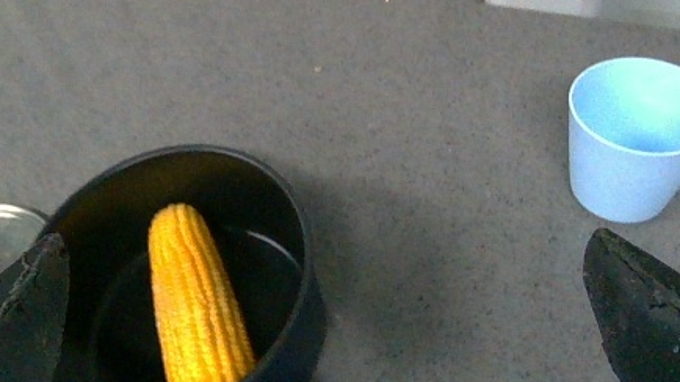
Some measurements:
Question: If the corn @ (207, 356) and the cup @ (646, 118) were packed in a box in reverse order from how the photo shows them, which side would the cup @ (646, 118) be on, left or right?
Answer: left

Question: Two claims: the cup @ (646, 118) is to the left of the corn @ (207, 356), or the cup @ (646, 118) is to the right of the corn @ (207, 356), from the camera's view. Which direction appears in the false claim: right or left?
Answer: left

